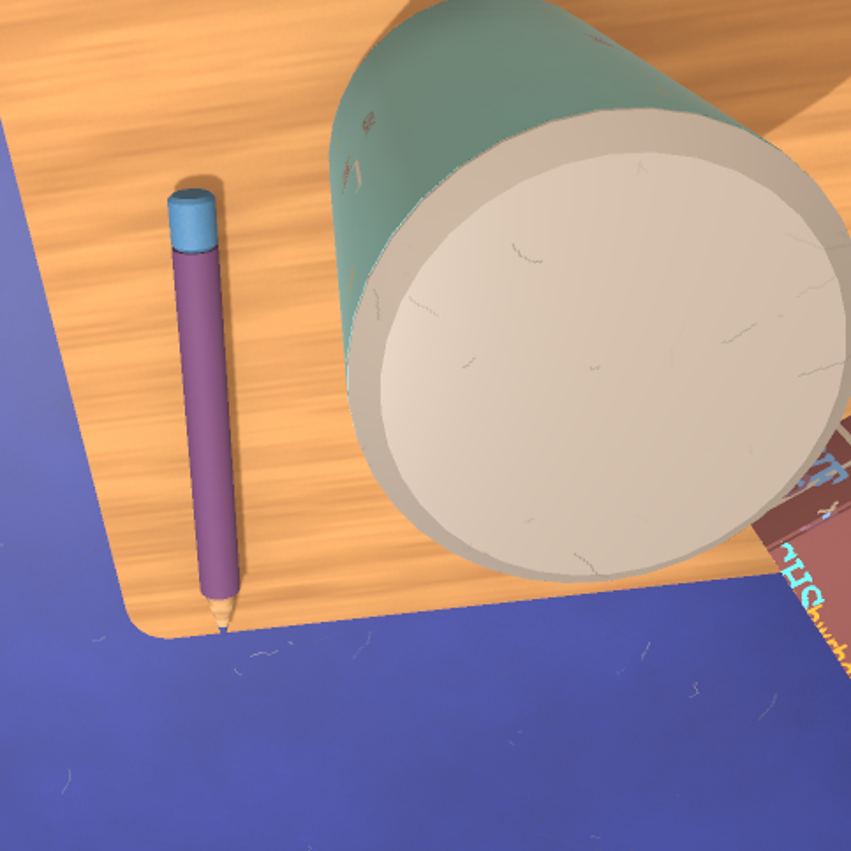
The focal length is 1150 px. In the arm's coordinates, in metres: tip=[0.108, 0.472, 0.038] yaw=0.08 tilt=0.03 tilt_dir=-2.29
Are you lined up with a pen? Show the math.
Pen: pixel (205, 395)
Going straight down, the gripper lands at: (356, 375)
Offset right in the picture ≈ -0.028 m
Offset up in the picture ≈ -0.054 m
Picture right, in the arm's axes = (cos(yaw), sin(yaw)) = (cos(0.08), sin(0.08)) = (0.997, 0.080)
Picture up, in the arm's axes = (-sin(yaw), cos(yaw)) = (-0.080, 0.997)
Move = offset right × picture right + offset up × picture up = -0.028 × (0.997, 0.080) + (-0.054) × (-0.080, 0.997) = (-0.024, -0.056) m
Target = tip + move = (0.108, 0.472) + (-0.024, -0.056) = (0.084, 0.416) m
Distance to move = √((-0.024)² + (-0.056)²) = 0.061 m
Lined up (within 0.02 m)? 0.061 ≥ 0.02, so no
